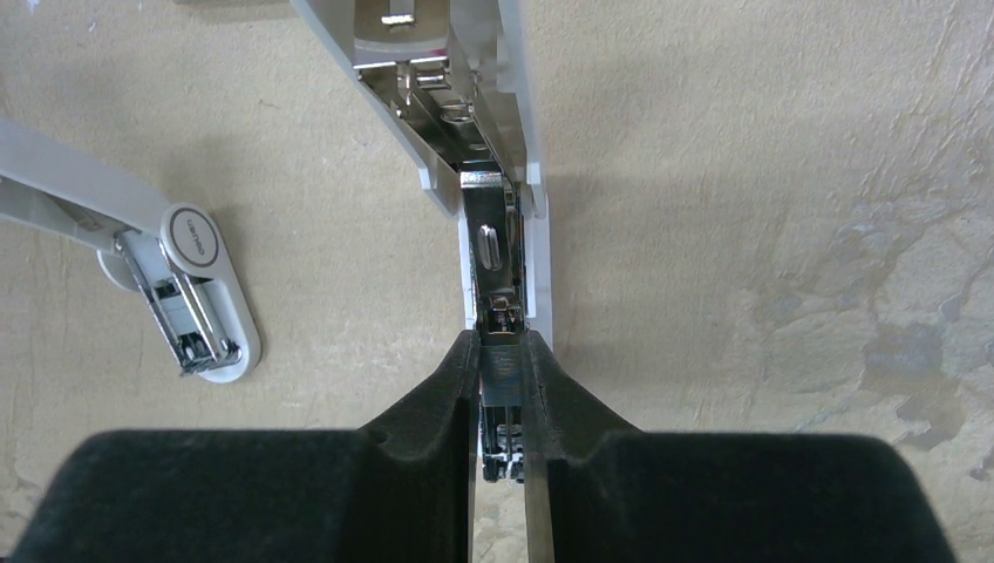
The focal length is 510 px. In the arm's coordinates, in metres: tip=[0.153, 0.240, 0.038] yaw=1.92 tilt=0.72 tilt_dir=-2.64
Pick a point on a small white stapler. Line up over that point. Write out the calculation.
Small white stapler: at (74, 198)
Going straight down, the gripper lands at: (514, 315)
Error right in the image ≈ -0.112 m
Error up in the image ≈ 0.042 m
Image right, in the arm's axes = (cos(yaw), sin(yaw)) = (cos(1.92), sin(1.92)) = (-0.342, 0.940)
Image up, in the arm's axes = (-sin(yaw), cos(yaw)) = (-0.940, -0.342)
Move = error right × image right + error up × image up = -0.112 × (-0.342, 0.940) + 0.042 × (-0.940, -0.342) = (-0.001, -0.120) m
Goal = tip + move = (0.153, 0.240) + (-0.001, -0.120) = (0.152, 0.120) m
Length of the move = √((-0.001)² + (-0.120)²) = 0.120 m
Lined up to begin with (within 0.02 m)? 0.120 ≥ 0.02, so no
